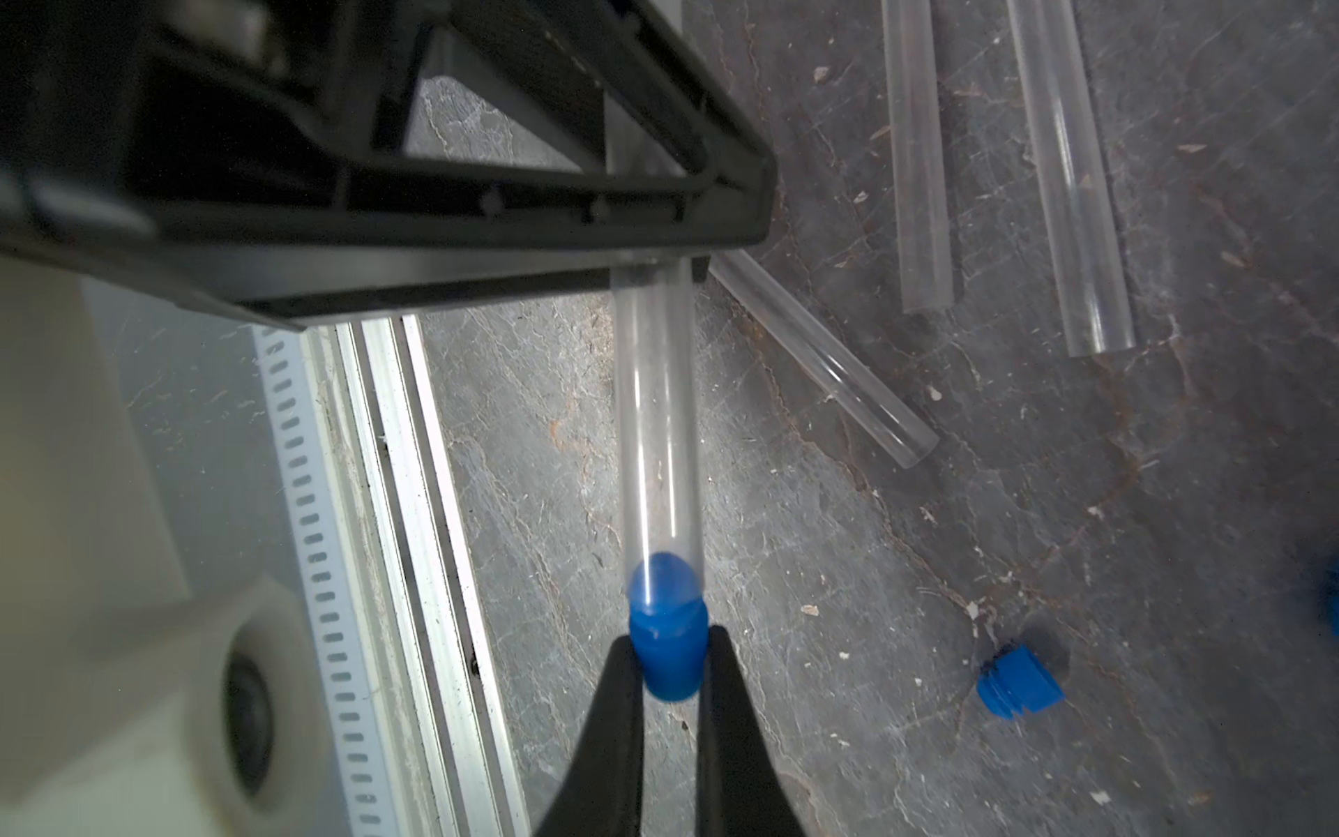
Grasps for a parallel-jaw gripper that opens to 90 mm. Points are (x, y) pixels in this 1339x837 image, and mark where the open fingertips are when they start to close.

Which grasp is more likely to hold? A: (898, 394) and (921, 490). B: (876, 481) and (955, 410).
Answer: B

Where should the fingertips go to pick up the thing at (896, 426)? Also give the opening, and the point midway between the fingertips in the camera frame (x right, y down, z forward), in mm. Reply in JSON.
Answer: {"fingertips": [[866, 472], [939, 395]], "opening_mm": 35, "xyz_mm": [86, 9, 166]}

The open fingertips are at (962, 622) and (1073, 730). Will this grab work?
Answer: Yes

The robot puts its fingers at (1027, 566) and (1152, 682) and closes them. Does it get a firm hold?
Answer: No

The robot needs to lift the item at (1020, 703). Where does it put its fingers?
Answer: [[965, 631], [1059, 726]]

